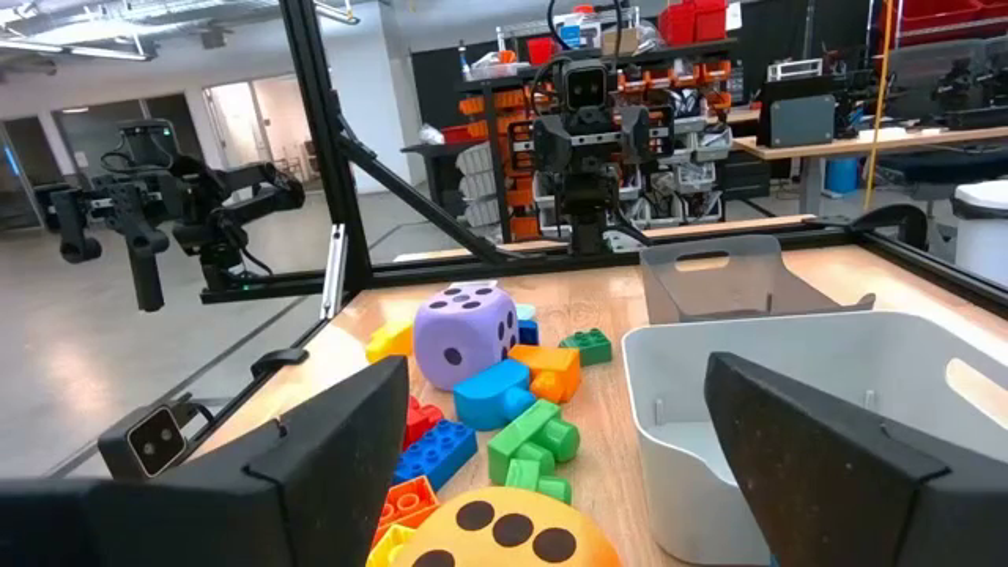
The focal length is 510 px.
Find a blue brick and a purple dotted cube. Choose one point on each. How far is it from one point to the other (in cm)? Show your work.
Blue brick: pixel (438, 454), depth ~ 35.9 cm
Purple dotted cube: pixel (466, 317), depth ~ 44.2 cm
Offset across the image ~ 9.3 cm
Depth offset = 44.2 - 35.9 = 8.3 cm
Straight-line distance = sqrt(offset across the image**2 + depth offset**2) = sqrt(9.3**2 + 8.3**2) = 12.5 cm
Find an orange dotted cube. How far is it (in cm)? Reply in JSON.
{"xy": [555, 363], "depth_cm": 43.2}
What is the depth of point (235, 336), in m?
3.032
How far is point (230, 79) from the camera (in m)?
4.693
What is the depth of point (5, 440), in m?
2.221
